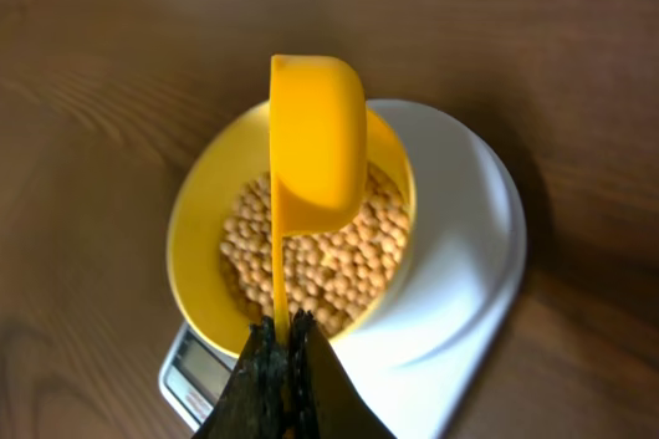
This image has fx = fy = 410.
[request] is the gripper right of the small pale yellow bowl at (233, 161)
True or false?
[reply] True.
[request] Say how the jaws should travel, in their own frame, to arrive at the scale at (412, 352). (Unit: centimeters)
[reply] 5.9 right, 5.5 down, 6.1 forward
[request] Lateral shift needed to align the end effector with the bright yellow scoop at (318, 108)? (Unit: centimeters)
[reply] 1.3 right
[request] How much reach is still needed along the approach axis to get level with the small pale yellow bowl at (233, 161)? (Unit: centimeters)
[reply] 13.0
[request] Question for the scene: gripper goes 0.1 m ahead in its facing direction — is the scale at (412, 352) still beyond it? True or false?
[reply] False.
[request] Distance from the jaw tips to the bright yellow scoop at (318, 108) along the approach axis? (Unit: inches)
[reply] 1.8
